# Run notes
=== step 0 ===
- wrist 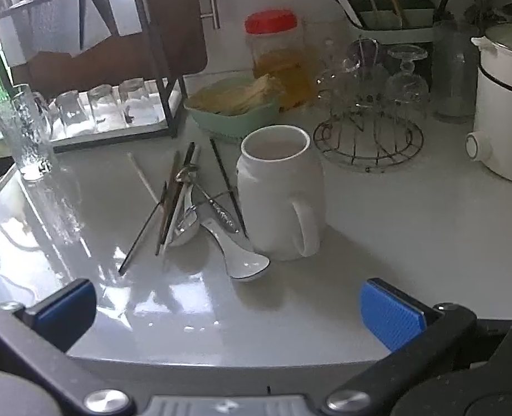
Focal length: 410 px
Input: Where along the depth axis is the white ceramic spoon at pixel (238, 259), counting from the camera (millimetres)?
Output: 428 mm.
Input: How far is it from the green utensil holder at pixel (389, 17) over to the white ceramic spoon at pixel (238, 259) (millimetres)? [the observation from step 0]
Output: 478 mm.
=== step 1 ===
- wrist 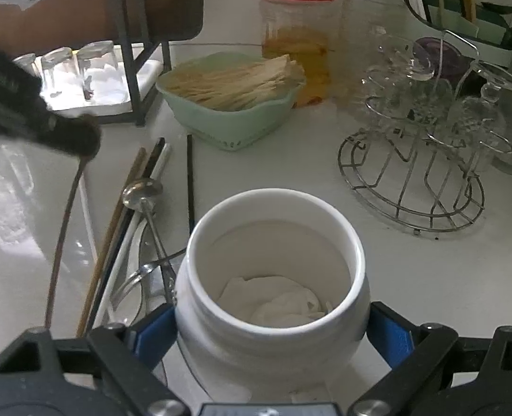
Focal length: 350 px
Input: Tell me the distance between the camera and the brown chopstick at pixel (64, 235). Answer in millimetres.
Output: 282 mm.
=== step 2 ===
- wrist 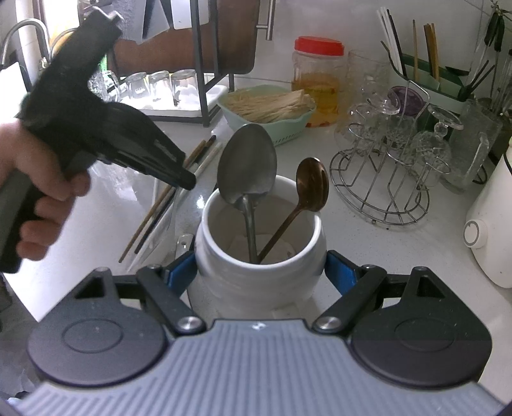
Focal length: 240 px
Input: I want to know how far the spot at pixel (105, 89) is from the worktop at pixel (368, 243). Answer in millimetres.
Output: 542 mm.
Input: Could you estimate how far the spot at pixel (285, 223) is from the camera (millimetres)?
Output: 134 mm.
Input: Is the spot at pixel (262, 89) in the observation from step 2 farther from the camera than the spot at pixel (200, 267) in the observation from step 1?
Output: Yes.
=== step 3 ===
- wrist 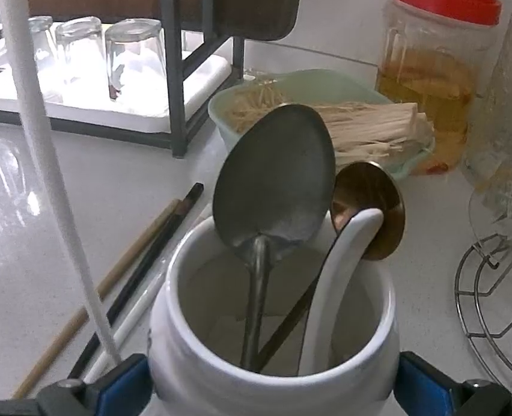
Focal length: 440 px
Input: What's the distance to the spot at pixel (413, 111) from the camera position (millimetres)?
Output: 261 mm.
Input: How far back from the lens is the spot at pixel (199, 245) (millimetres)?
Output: 124 mm.
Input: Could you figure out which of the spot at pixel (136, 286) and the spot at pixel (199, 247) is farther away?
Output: The spot at pixel (136, 286).
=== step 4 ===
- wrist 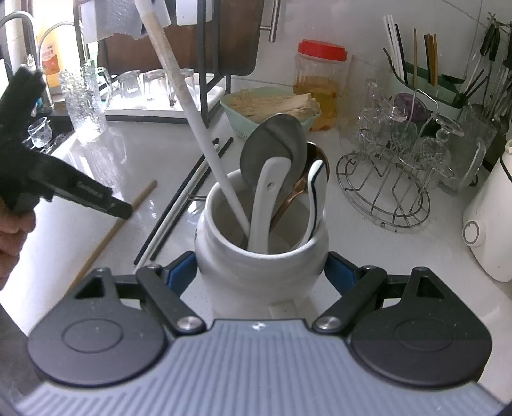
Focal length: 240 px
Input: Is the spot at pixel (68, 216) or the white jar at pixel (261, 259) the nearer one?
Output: The white jar at pixel (261, 259).
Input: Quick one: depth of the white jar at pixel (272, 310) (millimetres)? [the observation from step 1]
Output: 142 mm.
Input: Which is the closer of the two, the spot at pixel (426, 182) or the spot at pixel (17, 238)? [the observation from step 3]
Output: The spot at pixel (17, 238).
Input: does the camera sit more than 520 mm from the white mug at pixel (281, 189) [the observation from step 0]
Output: No.
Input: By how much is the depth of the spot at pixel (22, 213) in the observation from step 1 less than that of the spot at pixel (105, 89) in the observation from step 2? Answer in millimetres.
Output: 81 mm.
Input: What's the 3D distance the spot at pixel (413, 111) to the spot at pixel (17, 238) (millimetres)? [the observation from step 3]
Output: 289 mm.
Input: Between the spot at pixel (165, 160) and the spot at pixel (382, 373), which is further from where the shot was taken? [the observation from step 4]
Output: The spot at pixel (165, 160).
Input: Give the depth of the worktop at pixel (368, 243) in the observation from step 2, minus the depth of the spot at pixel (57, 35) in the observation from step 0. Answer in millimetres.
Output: -321 mm.
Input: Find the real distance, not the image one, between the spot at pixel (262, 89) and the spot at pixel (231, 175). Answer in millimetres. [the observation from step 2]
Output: 342 mm.
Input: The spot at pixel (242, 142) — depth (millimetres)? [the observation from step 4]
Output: 385 mm.
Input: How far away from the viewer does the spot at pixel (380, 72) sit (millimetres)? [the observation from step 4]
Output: 337 mm.
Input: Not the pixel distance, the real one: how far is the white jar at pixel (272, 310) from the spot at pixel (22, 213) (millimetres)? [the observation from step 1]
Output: 295 mm.
